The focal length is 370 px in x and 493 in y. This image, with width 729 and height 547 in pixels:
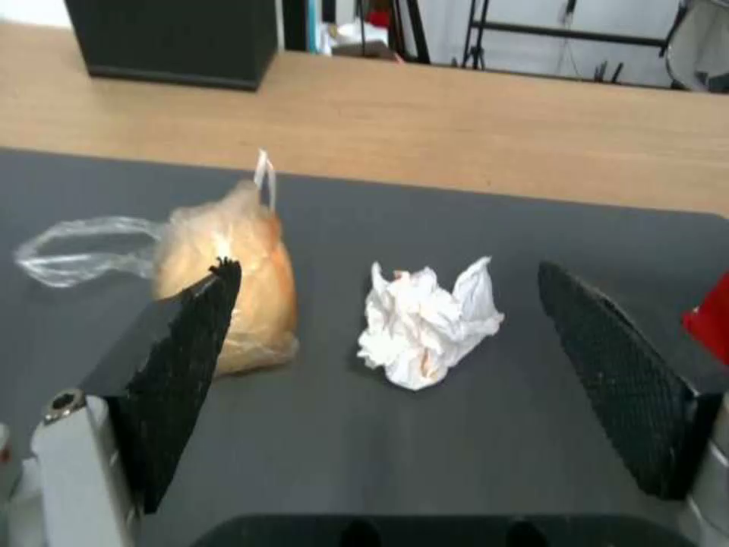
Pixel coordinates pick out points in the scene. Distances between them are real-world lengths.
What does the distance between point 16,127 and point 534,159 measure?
0.54 m

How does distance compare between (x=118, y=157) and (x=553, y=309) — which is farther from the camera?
(x=118, y=157)

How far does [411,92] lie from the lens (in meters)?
0.49

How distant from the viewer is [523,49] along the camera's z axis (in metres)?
2.69

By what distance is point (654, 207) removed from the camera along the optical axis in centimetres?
38.9

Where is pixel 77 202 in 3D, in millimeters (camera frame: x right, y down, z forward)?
(-236, -42, 296)

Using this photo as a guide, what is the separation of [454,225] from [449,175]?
0.08 meters

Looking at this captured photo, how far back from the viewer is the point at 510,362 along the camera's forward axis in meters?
0.23

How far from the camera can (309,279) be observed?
0.27 meters

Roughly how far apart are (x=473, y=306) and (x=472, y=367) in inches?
1.16

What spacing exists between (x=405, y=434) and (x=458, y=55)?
9.458 feet

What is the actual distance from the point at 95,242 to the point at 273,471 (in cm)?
18.8

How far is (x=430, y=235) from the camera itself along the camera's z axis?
30.7 centimetres

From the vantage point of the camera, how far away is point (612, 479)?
0.19 metres

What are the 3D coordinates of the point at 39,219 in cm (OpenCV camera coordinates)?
(-25.1, -3.0, 27.9)

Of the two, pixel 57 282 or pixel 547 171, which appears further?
pixel 547 171

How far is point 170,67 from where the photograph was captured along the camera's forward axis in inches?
16.76

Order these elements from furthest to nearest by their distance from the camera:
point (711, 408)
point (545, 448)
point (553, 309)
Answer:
point (545, 448)
point (553, 309)
point (711, 408)

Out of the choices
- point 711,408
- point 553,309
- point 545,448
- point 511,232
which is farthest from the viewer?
point 511,232

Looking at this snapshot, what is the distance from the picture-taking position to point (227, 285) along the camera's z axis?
116mm

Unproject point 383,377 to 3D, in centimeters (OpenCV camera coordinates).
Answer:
(1.0, 4.7, 22.1)

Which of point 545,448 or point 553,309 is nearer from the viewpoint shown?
point 553,309
